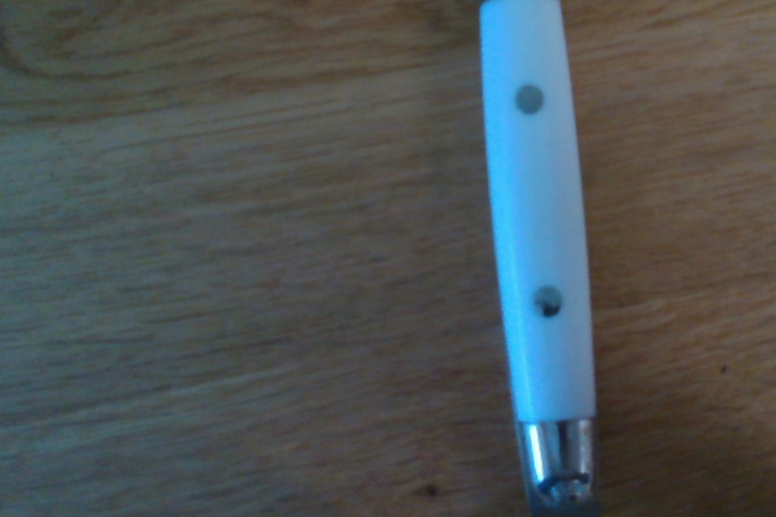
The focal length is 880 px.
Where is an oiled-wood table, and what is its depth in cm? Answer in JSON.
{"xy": [220, 198], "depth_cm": 15.7}
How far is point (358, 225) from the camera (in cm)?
15.7
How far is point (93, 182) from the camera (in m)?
0.157
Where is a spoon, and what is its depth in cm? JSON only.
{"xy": [536, 227], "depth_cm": 14.3}
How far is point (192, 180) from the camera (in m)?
0.157
